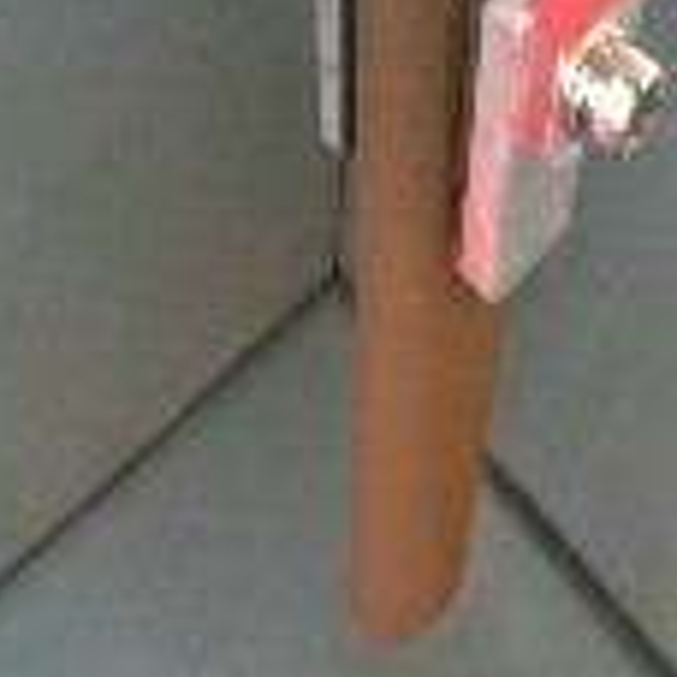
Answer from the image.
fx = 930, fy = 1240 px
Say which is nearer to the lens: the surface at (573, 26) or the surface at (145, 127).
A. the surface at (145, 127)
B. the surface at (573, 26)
B.
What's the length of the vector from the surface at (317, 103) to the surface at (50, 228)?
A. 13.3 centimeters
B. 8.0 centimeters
A.
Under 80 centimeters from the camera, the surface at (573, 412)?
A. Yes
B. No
A.
